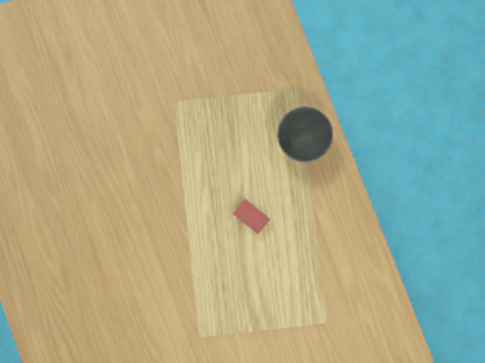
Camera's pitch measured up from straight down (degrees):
6 degrees
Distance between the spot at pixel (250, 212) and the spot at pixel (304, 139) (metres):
0.162 meters
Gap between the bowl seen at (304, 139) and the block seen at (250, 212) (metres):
0.102 meters
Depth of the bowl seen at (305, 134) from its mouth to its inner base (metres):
0.049 meters
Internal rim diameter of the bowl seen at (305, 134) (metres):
0.091 meters
